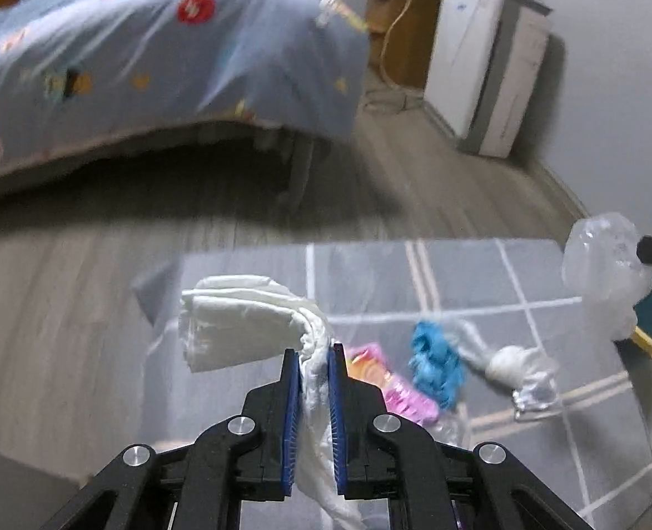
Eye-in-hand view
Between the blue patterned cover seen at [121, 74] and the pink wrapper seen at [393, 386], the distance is 73.4 centimetres.
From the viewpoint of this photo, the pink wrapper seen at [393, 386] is 24.6 centimetres away.
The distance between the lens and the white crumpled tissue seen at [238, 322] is 12.9 centimetres.
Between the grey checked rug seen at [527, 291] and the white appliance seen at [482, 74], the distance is 83.0 centimetres.
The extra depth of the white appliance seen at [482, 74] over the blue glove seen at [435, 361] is 59.1 centimetres.
